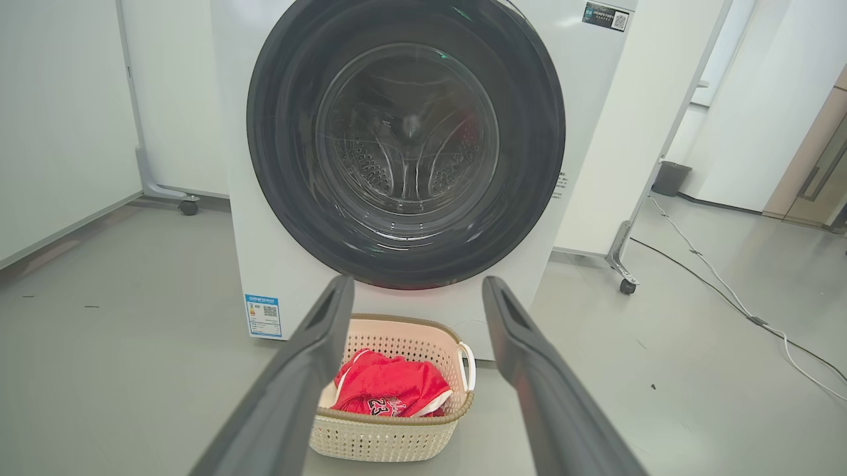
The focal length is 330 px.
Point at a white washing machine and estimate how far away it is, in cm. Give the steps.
Pixel: (413, 106)
Edge pixels: (229, 179), (575, 179)
Size in pixels = 575 - 229 = 346 px
Actual size ~ 53.8 cm
Distance from the camera = focal length * actual size / size in pixels = 330 * 53.8 / 346 = 51.3 cm
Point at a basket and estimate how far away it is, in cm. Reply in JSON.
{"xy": [357, 437], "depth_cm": 43.4}
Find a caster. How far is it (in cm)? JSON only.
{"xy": [186, 207], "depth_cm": 107.8}
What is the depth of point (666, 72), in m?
0.804
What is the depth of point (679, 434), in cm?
71.7
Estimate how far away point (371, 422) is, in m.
0.417
